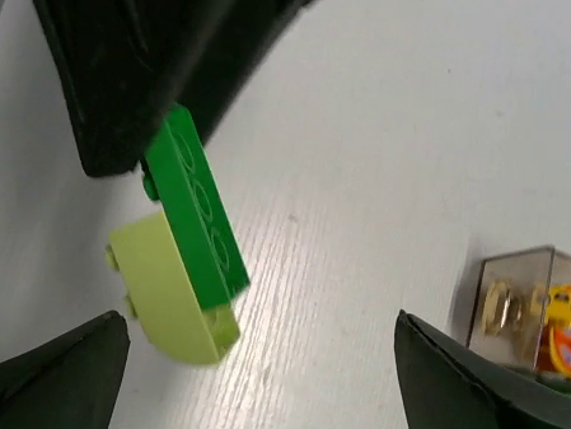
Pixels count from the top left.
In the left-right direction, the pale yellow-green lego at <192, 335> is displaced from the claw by 2 cm left.
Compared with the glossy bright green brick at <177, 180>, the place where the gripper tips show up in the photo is lower.
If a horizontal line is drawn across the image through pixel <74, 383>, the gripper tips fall above it.
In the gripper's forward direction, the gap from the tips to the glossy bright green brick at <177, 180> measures 3 cm.
